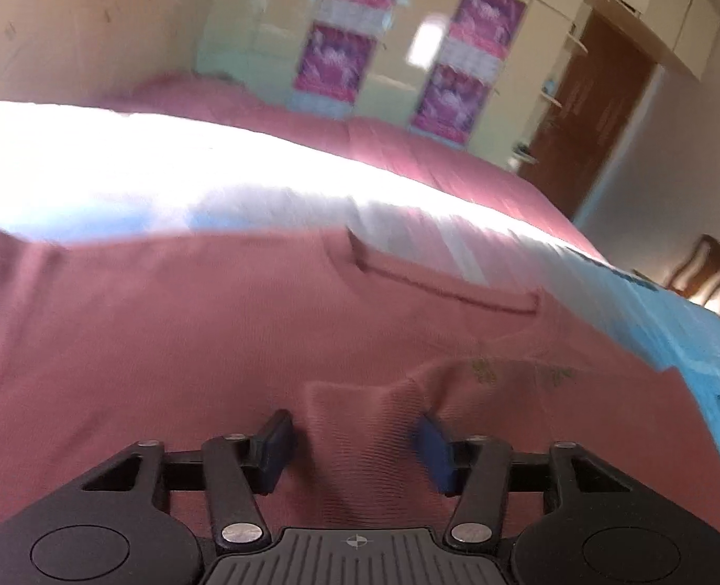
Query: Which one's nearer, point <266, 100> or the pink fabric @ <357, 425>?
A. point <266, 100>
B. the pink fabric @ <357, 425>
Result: B. the pink fabric @ <357, 425>
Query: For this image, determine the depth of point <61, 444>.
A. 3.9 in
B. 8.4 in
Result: A. 3.9 in
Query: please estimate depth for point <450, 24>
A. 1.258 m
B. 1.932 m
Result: B. 1.932 m
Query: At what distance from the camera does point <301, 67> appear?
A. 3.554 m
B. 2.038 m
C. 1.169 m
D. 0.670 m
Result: B. 2.038 m
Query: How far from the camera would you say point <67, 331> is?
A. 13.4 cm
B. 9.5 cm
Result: A. 13.4 cm
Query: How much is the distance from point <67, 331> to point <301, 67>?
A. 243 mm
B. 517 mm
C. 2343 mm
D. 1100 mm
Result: C. 2343 mm
